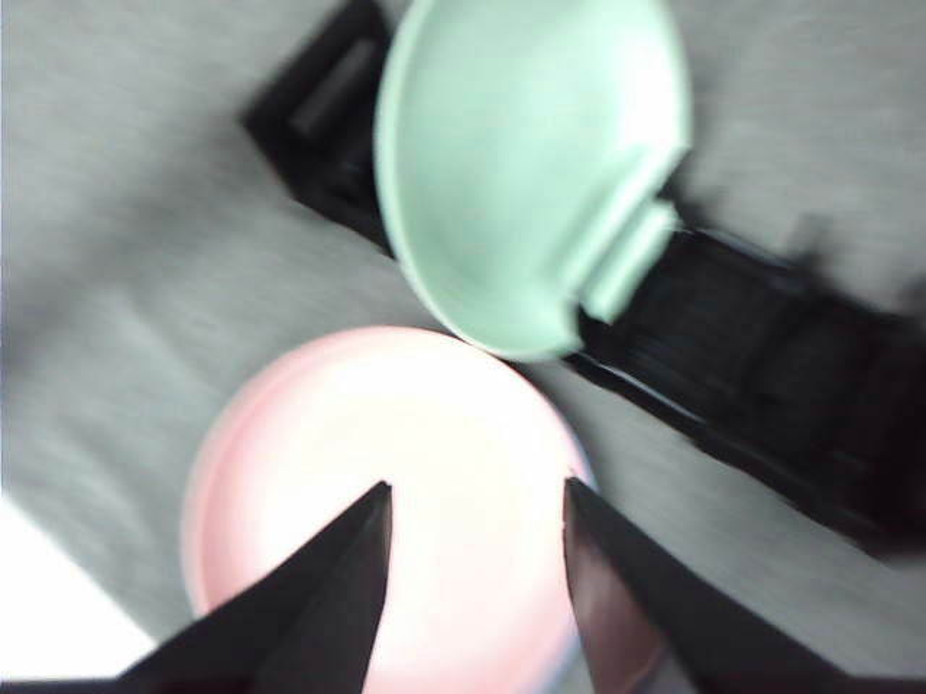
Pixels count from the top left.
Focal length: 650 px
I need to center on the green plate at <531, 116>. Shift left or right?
right
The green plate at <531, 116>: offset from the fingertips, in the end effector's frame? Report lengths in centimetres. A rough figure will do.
right by 3 centimetres, up by 6 centimetres and forward by 24 centimetres
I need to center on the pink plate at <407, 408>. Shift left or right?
left
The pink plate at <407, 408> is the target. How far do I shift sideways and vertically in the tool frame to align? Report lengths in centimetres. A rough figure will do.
left by 4 centimetres and down by 10 centimetres
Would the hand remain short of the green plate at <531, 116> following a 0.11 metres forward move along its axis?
yes
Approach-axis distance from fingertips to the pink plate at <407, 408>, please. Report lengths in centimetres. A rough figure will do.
about 23 centimetres
